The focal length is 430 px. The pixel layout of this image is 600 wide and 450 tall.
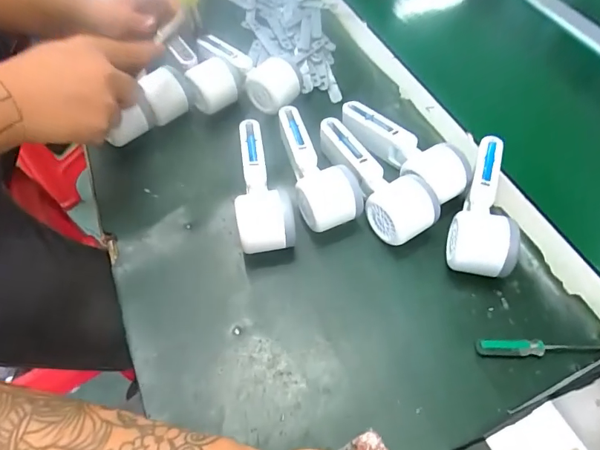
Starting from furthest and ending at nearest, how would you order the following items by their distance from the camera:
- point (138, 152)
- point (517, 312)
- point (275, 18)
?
point (275, 18) → point (138, 152) → point (517, 312)

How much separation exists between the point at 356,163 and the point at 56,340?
0.409m

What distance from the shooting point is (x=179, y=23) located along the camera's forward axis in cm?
53.5

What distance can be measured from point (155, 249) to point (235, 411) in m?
0.180

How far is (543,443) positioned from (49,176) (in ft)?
4.272

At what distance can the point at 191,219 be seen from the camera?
1.511ft

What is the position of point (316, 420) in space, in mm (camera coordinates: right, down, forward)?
(14, 161, 354)

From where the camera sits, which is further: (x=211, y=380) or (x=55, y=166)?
(x=55, y=166)

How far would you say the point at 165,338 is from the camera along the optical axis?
0.400 metres

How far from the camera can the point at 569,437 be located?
0.909ft

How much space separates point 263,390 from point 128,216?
238 mm

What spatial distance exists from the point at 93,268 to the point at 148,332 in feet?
0.711

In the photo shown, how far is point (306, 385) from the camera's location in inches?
14.56

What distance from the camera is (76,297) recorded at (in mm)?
545

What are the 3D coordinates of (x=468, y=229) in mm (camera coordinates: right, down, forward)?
(164, 4, 421)

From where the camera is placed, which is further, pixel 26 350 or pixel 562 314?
pixel 26 350

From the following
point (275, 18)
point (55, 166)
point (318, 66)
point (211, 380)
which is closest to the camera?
point (211, 380)

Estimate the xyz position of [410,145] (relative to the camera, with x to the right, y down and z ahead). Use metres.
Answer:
(0.123, -0.088, 0.482)

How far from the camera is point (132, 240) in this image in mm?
447

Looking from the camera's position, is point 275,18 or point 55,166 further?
point 55,166

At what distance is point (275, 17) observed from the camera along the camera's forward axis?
0.688 m

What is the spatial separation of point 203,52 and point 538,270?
0.493 m

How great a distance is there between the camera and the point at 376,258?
1.460 ft
